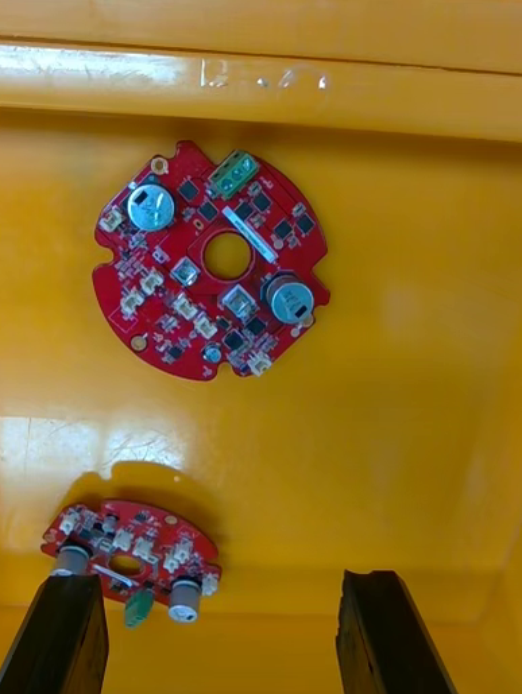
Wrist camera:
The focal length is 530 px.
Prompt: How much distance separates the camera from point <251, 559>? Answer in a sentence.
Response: Seen from the camera, point <251, 559> lies at a depth of 29.2 cm.

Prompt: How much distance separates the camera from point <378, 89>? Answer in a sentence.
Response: Seen from the camera, point <378, 89> lies at a depth of 13.3 cm.

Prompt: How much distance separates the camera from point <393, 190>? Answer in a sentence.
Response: Seen from the camera, point <393, 190> lies at a depth of 20.9 cm.

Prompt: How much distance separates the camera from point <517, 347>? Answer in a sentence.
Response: Seen from the camera, point <517, 347> lies at a depth of 24.3 cm.

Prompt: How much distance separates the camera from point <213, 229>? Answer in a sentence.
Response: Seen from the camera, point <213, 229> lies at a depth of 20.5 cm.

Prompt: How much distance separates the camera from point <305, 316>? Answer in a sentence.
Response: Seen from the camera, point <305, 316> lies at a depth of 20.4 cm.

